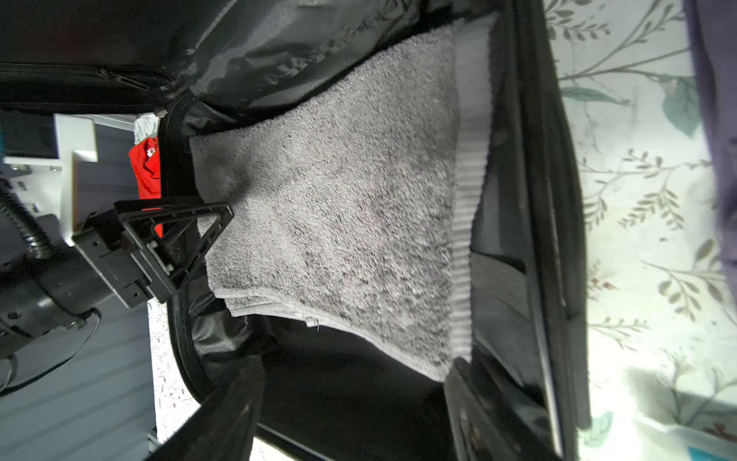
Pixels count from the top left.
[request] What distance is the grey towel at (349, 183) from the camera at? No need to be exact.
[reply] The camera depth at the grey towel at (349, 183) is 208 mm.
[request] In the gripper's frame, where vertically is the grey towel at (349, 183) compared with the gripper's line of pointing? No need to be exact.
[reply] In the gripper frame, the vertical correction needed to align with the grey towel at (349, 183) is 22 mm up.
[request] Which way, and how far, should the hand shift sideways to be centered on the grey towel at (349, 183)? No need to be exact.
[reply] To line the gripper up with the grey towel at (349, 183), it needs to move 3 mm to the left.
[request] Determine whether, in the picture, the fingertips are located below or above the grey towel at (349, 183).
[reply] The fingertips appear below the grey towel at (349, 183) in the picture.
